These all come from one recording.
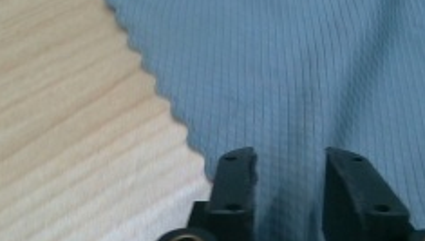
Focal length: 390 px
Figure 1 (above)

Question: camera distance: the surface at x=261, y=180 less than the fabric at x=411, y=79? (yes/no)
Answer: yes

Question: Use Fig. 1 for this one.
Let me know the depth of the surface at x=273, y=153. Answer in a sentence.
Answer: It's about 122mm away.

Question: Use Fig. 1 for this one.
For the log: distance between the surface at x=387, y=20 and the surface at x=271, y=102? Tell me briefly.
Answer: roughly 63mm

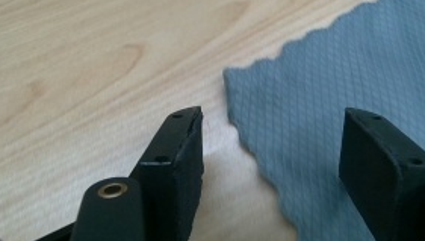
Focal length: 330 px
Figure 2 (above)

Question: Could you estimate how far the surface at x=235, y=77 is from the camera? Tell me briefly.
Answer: Around 129mm.

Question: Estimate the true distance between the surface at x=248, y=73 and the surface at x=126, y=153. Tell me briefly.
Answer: Best guess: 55mm.

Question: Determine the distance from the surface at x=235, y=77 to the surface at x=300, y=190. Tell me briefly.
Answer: Approximately 49mm.

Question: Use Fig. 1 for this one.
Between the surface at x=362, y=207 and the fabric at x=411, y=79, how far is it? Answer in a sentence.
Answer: That's roughly 92mm.

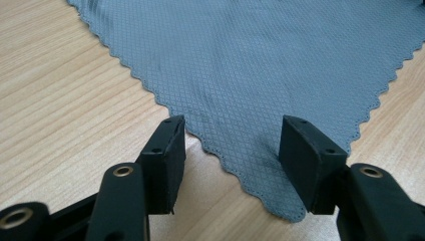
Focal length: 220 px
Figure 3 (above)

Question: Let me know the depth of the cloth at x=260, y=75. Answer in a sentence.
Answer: The depth is 134mm.

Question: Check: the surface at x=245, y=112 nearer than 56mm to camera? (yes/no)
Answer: no

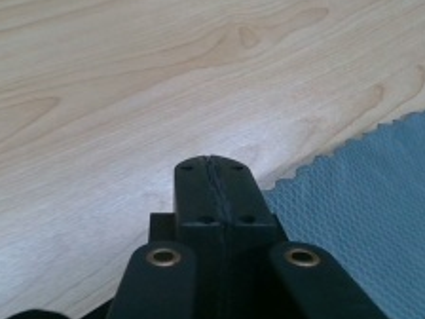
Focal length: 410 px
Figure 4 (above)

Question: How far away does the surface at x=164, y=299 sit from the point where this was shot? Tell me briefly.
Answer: Maybe 62mm.

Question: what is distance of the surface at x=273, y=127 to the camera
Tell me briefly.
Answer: 197mm.

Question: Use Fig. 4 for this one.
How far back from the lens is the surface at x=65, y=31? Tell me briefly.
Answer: Around 199mm.

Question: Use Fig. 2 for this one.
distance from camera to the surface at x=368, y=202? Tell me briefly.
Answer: About 77mm.

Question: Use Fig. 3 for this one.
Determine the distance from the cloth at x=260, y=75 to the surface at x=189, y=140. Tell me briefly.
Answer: Straight line: 60mm.

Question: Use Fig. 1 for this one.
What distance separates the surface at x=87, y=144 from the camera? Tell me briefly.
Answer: 136mm or so.

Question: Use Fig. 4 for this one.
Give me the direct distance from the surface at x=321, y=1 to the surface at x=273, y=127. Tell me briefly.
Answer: ~103mm

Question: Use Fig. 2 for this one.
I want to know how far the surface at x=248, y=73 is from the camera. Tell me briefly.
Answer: 129mm from the camera.

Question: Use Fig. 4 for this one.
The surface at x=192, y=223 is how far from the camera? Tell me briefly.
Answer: Roughly 81mm.

